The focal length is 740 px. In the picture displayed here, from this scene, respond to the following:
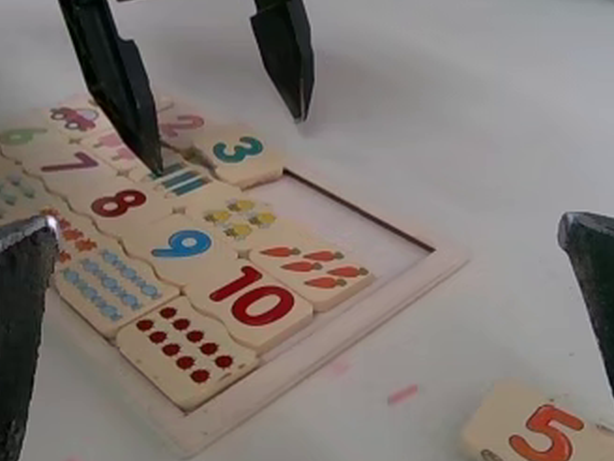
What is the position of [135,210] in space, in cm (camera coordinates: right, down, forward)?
(-6.4, -0.7, 26.5)

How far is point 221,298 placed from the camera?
0.23 m

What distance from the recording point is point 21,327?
0.283 ft

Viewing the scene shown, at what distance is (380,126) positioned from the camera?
344 millimetres

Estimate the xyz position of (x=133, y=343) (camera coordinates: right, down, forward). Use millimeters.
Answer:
(-51, 33, 211)

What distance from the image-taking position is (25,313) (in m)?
0.09

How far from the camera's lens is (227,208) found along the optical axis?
0.27 metres

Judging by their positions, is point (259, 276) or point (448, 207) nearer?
point (259, 276)

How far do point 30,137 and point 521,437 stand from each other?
228mm

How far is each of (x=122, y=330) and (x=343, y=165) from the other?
0.13m

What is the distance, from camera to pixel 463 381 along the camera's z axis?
0.708 feet

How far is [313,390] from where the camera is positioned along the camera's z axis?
8.17 inches

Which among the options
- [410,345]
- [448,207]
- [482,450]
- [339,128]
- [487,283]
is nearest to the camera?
[482,450]

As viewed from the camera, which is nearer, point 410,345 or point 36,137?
point 410,345

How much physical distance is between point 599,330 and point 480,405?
11.1 centimetres

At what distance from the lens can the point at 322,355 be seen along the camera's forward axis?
8.57 inches

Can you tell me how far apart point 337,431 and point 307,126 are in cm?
17.5

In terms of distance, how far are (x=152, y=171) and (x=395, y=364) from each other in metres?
0.13

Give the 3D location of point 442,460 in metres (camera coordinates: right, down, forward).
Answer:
(0.034, 0.059, 0.192)

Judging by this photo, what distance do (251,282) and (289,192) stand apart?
6.4 cm

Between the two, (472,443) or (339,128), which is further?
(339,128)

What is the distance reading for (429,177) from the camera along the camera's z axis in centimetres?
30.9

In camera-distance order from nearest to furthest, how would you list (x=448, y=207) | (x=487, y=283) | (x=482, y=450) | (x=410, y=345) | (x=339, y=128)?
(x=482, y=450) < (x=410, y=345) < (x=487, y=283) < (x=448, y=207) < (x=339, y=128)
